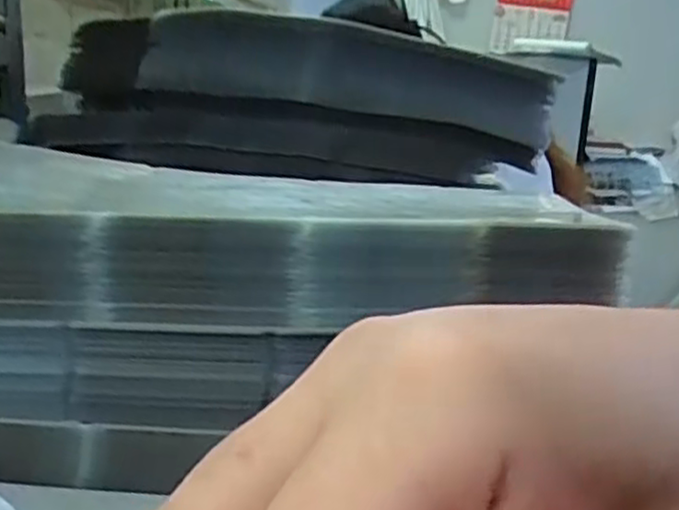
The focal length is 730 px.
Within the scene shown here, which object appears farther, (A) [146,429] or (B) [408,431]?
(A) [146,429]

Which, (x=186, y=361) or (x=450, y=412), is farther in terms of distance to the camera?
(x=186, y=361)

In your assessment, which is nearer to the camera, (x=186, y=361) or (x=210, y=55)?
(x=186, y=361)

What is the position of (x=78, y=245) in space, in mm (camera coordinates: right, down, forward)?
(-127, -5, 353)

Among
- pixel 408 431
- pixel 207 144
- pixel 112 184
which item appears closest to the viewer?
pixel 408 431

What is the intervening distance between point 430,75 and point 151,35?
25.1 centimetres

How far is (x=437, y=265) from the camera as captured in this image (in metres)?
0.362

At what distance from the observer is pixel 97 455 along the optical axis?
1.259 feet

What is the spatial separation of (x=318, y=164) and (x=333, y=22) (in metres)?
0.124

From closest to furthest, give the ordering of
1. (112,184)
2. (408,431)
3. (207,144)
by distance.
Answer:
(408,431) → (112,184) → (207,144)

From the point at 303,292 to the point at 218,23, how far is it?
38.0 centimetres

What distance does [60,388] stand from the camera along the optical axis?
1.211 feet

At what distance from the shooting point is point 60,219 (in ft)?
1.150

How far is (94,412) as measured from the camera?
1.222 feet

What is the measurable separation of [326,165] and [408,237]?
317 millimetres

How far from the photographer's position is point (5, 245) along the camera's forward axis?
355mm

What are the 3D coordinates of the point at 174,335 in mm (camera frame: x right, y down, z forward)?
(-82, 40, 361)

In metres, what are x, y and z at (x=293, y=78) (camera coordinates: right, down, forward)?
(-0.042, -0.162, 0.668)

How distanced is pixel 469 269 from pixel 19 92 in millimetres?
430

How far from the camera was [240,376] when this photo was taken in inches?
14.35

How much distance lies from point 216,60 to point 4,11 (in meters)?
0.187

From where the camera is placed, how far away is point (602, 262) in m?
0.362

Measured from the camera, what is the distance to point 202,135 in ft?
2.191
